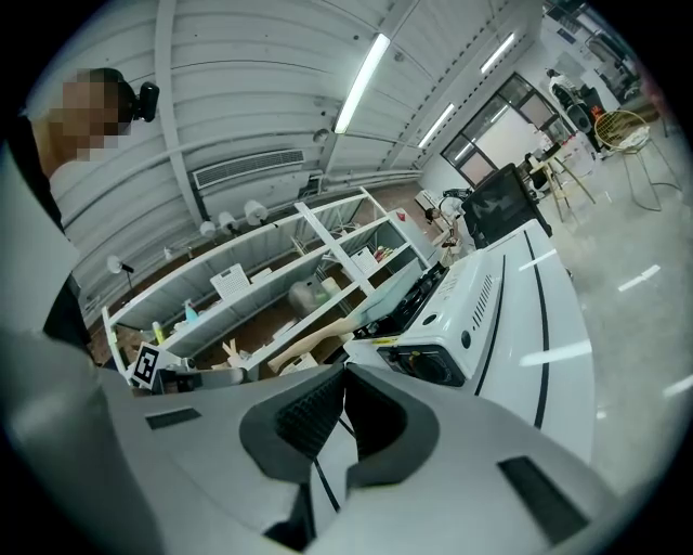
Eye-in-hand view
camera depth of the stove at (449, 313) (feet)	0.6
camera depth of point (472, 164) (feet)	11.5
camera depth of point (329, 246) (feet)	4.7
camera depth of point (231, 288) (feet)	3.4
